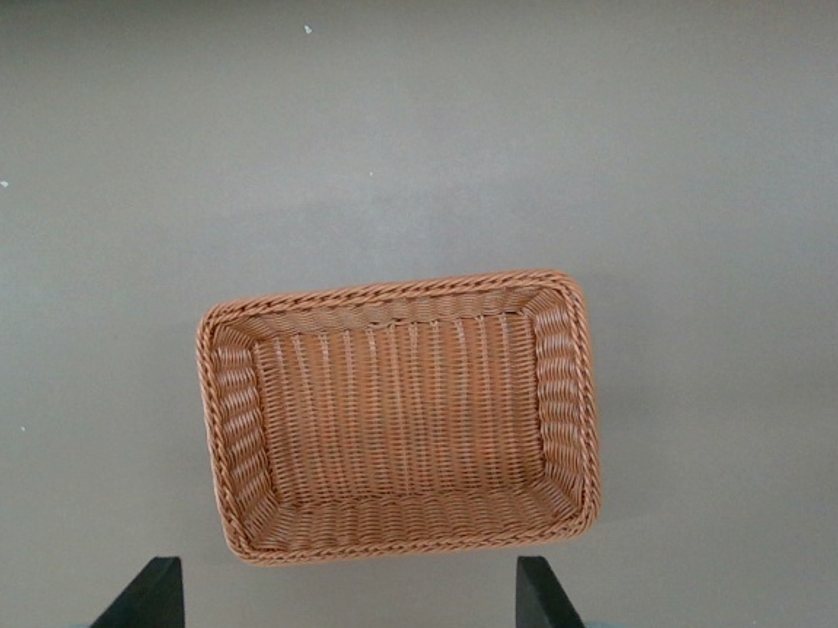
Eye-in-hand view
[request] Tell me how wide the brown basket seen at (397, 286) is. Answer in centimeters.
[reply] Approx. 23.7 centimeters.
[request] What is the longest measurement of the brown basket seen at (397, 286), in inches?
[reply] Approx. 13.3 inches.
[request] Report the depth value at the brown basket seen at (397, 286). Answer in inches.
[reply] Approx. 19.3 inches.
